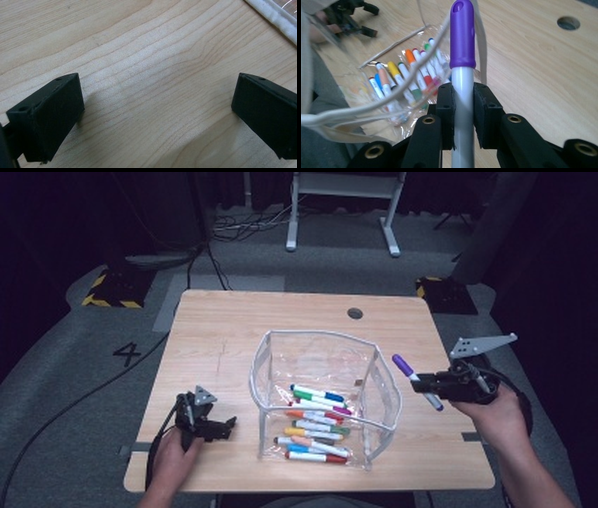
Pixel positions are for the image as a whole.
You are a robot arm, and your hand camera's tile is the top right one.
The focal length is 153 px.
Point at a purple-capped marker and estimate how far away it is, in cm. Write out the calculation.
Position in the image: (463, 38)
Opposite edges: (451, 84), (473, 84)
Apparent span = 473 − 451 = 22 px
Physical span ≈ 1.4 cm
Depth = focal length × physical span / apparent span = 153 × 1.4 / 22 = 9.7 cm
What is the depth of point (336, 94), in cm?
42.2
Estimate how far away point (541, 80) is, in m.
0.31
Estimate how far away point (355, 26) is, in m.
0.38
